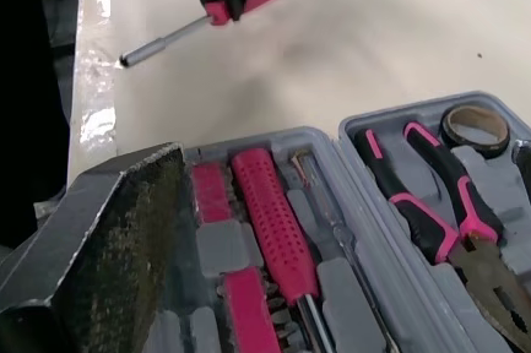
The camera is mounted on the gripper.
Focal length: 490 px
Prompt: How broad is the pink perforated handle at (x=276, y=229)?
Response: Approx. 2.1 centimetres.

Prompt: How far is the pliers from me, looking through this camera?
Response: Approx. 24.3 centimetres.

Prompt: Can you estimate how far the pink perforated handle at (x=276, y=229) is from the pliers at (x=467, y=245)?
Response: Approx. 9.7 centimetres.

